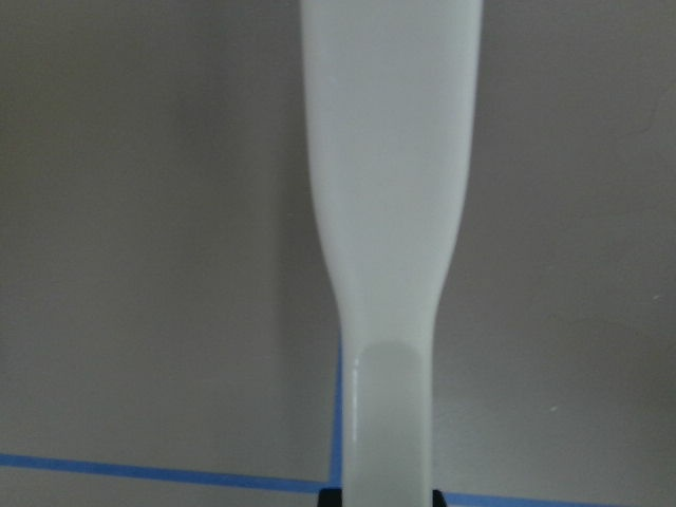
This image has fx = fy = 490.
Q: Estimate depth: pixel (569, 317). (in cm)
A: around 32.7 centimeters
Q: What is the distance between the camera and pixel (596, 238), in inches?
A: around 12.4 inches
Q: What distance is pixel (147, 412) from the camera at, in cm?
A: around 35.8 centimeters
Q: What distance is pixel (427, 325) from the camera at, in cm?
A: around 13.1 centimeters
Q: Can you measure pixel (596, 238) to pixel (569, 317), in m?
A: around 0.055 meters
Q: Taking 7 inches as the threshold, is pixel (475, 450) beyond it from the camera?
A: yes
